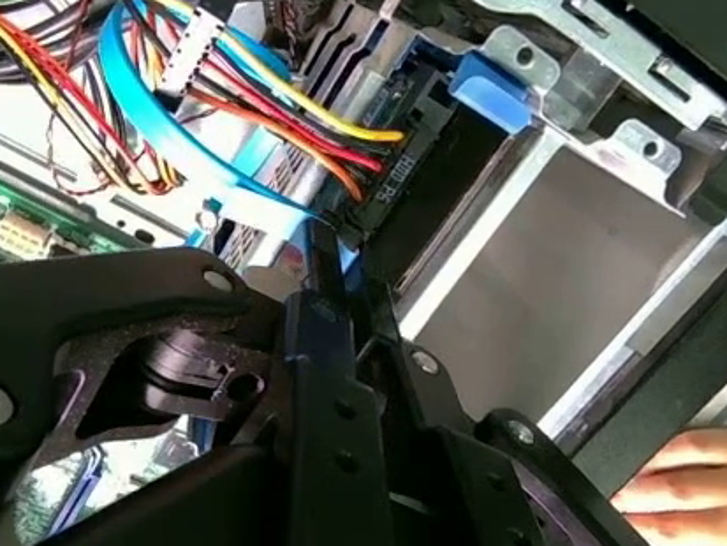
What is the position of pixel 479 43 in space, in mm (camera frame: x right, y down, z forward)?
(23, -46, 148)

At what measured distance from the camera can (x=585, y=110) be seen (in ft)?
0.529

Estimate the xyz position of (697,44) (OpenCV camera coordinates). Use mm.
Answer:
(61, -42, 137)

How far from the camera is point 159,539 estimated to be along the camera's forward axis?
68 mm

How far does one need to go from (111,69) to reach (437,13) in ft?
0.243

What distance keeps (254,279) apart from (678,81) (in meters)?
0.091

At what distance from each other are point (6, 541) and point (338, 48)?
0.182 metres

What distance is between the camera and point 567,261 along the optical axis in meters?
0.235

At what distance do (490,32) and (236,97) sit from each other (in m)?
0.052

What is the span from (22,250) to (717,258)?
0.820 feet

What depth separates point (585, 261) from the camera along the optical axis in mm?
226

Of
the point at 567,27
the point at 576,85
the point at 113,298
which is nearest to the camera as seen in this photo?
the point at 113,298

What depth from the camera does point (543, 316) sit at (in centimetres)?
23.4

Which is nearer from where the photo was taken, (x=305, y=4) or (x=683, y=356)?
(x=683, y=356)

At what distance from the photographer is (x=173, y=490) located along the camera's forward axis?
0.247 ft

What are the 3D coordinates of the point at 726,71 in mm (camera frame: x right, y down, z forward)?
(67, -37, 140)

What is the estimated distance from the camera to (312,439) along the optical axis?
8.4cm

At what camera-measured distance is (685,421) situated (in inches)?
6.79

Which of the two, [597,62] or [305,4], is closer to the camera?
[597,62]

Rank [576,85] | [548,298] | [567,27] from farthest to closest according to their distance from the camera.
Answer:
[548,298] → [576,85] → [567,27]

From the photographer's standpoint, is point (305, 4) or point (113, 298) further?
point (305, 4)

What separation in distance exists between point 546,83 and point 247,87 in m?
0.062

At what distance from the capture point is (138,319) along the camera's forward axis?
3.65 inches
